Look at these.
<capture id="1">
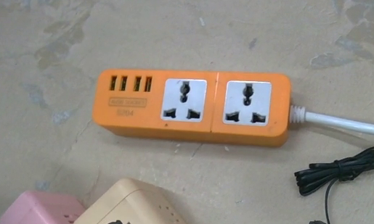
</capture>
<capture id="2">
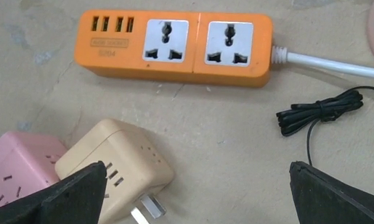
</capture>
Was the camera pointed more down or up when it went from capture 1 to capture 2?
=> Down.
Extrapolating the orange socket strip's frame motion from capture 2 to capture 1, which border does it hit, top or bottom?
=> Bottom.
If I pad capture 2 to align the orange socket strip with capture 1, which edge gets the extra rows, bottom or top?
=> Top.
